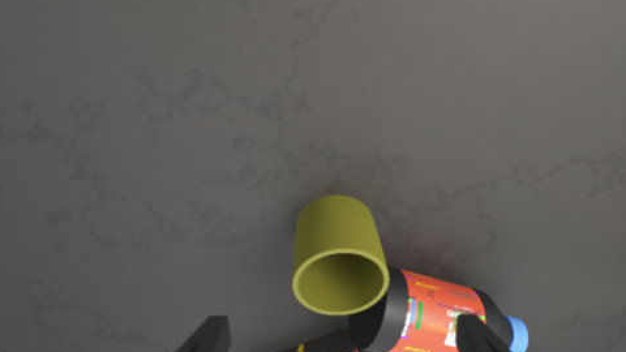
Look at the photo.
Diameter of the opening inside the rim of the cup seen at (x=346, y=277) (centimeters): 4.7
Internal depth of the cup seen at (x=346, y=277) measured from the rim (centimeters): 4.5
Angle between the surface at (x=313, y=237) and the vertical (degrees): 1
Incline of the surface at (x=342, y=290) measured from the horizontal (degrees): 89
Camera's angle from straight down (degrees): 32
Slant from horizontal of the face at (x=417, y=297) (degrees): 71
